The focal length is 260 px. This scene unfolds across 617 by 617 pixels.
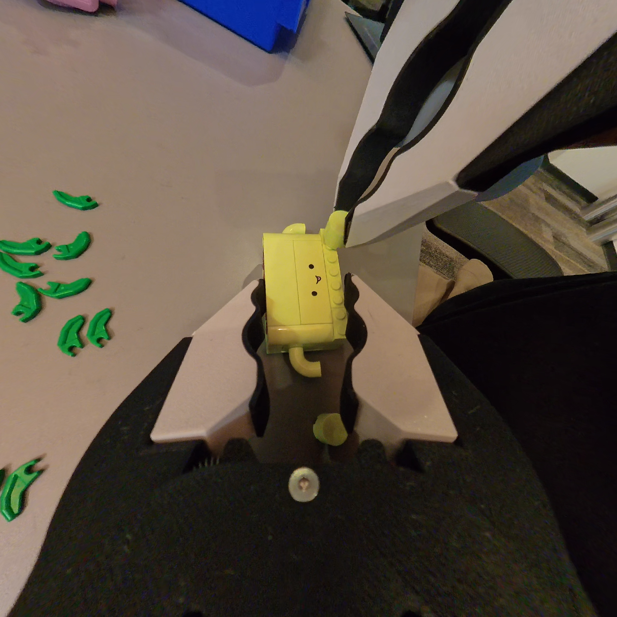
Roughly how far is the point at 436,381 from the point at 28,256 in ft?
0.614

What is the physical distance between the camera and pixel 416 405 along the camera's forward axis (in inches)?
2.74

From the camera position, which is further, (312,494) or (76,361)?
(76,361)

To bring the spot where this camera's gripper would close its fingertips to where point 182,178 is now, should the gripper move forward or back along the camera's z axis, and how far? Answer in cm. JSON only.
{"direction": "forward", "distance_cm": 1.9}

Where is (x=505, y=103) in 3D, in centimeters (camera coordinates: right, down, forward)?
(4.7, -4.9, 6.2)

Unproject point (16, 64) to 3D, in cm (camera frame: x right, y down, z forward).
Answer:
(-17.7, -14.8, 15.7)

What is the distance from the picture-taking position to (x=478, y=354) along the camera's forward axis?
17.8 centimetres

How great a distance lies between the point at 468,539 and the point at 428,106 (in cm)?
13.3

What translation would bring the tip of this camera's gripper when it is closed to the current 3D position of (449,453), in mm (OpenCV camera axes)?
(32, 48, -93)

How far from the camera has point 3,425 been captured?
4.07 inches

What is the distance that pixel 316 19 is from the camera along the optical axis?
0.312 meters

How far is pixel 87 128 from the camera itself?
160 millimetres

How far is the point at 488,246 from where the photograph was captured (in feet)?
1.029

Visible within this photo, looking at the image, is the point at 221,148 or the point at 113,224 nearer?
the point at 113,224

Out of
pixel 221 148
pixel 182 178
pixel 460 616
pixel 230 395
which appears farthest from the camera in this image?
pixel 221 148

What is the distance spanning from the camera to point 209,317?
0.148 m

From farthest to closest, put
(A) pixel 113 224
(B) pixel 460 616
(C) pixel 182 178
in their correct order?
1. (C) pixel 182 178
2. (A) pixel 113 224
3. (B) pixel 460 616

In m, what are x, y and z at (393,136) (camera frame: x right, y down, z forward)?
(0.034, -0.069, 0.104)

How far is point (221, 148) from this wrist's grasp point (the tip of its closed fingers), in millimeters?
129

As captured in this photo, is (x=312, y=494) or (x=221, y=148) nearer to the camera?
(x=312, y=494)

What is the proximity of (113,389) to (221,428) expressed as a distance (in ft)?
0.294

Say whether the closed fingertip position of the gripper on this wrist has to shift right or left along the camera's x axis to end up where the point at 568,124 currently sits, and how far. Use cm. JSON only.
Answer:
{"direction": "right", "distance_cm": 5.4}

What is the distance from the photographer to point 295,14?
0.223 meters

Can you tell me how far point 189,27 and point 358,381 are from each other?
32.7 cm

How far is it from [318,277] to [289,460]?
0.098 metres

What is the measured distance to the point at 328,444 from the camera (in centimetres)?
13.7
